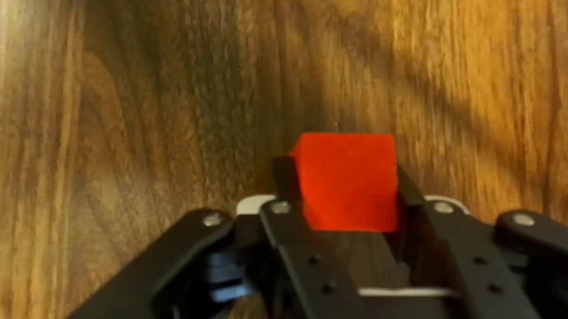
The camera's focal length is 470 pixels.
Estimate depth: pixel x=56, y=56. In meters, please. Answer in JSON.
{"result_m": 0.188}
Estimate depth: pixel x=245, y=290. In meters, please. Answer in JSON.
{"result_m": 0.123}
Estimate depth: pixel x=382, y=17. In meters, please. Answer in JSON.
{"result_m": 0.224}
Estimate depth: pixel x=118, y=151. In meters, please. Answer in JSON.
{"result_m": 0.190}
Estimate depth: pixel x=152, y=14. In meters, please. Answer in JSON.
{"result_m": 0.199}
